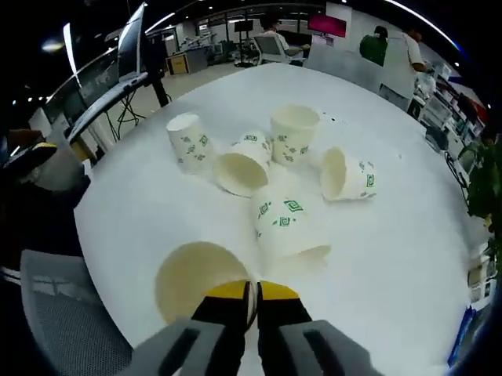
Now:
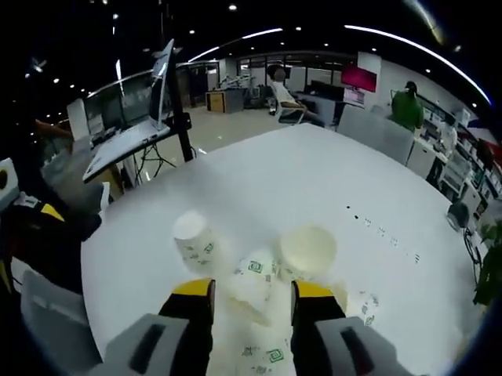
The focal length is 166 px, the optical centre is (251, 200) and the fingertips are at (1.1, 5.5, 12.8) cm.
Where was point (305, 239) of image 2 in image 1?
[290, 114]
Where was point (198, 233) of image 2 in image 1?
[192, 123]
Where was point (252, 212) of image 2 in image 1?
[235, 121]
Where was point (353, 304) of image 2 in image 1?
[350, 158]
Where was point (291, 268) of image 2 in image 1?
[284, 131]
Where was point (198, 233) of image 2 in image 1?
[192, 122]
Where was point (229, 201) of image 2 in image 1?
[212, 118]
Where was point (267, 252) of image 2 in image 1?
[258, 131]
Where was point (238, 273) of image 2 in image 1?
[235, 144]
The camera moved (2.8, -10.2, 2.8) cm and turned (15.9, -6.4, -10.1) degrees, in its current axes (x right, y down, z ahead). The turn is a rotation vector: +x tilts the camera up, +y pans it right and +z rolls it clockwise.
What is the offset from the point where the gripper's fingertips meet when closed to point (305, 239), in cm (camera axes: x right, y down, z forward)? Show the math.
Match in image 1: (290, 114)
Lens distortion: too large to triangulate
Depth by eye ≈ 20.5 cm
Right of the camera ≈ 7.1 cm
Down from the camera ≈ 5.1 cm
From the fingertips = (right, down, depth) − fingertips = (7.1, 5.1, 20.5) − (1.1, 5.5, 12.8) = (6.0, -0.4, 7.7) cm
Between the fingers? no
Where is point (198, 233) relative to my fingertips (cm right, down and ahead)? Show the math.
Match in image 1: (192, 123)
Lens distortion: too large to triangulate
Depth by eye ≈ 20.7 cm
Right of the camera ≈ -7.0 cm
Down from the camera ≈ 4.4 cm
From the fingertips = (right, down, depth) − fingertips = (-7.0, 4.4, 20.7) − (1.1, 5.5, 12.8) = (-8.1, -1.1, 7.9) cm
Between the fingers? no
